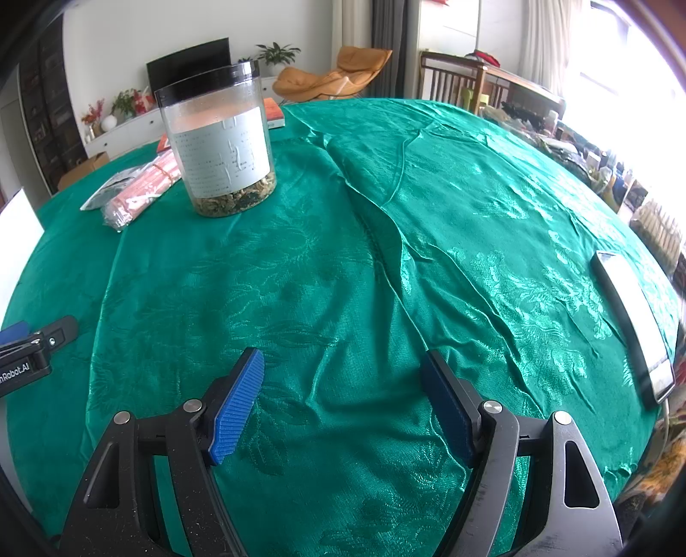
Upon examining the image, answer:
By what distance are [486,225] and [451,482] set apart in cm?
18.8

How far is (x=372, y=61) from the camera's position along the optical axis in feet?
4.944

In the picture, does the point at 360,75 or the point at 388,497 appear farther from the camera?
the point at 360,75

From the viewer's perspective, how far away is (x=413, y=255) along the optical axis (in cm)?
16.5

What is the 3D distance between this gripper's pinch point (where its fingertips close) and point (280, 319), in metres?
0.037

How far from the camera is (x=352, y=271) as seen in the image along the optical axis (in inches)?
6.15

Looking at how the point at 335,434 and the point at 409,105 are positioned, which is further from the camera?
the point at 409,105

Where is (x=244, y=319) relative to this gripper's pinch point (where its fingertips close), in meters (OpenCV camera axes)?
(-0.052, -0.017, 0.006)

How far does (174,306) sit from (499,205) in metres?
0.279

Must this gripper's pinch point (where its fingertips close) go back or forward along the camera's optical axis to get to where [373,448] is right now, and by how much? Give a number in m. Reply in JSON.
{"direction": "back", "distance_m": 0.035}

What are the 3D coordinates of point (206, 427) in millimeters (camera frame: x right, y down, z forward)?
(-40, 43, 63)

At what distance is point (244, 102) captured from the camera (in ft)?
0.472

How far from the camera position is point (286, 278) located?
0.504 ft

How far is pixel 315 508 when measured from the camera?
77 mm

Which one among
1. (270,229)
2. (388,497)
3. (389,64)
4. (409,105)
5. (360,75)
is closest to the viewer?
(388,497)

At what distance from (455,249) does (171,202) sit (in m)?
0.261

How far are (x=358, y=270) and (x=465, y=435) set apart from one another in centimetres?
11.1

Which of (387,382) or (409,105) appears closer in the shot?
(387,382)

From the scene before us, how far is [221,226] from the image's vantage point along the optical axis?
18.9cm

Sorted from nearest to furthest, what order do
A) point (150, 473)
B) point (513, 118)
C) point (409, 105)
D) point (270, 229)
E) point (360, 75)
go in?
point (150, 473), point (270, 229), point (409, 105), point (513, 118), point (360, 75)

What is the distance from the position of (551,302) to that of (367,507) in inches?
6.65

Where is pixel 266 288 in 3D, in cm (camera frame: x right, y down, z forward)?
(-4.3, 0.3, 14.9)

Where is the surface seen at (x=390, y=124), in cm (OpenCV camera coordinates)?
(7.9, -25.0, 35.6)

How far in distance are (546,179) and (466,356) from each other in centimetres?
33.8

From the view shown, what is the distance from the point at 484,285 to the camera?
0.149m

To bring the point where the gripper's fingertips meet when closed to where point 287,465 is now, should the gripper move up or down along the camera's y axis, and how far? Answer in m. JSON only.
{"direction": "down", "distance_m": 0.039}

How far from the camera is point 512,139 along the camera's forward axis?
1.260ft
